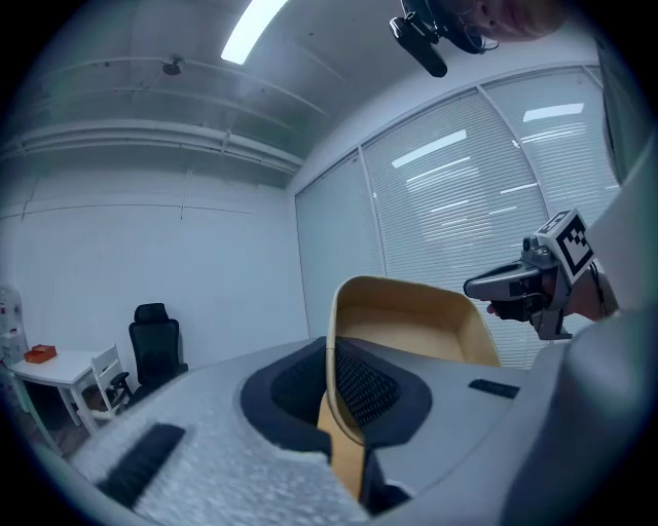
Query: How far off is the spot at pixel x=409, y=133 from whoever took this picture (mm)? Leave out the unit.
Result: 923
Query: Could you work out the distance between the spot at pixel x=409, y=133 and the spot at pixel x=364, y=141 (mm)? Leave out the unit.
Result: 416
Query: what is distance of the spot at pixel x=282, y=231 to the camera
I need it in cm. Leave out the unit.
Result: 213.0
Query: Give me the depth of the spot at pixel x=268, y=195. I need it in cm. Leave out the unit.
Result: 209.0
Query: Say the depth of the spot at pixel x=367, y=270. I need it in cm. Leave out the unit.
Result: 126.0
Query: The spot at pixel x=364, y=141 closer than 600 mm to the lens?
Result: nope
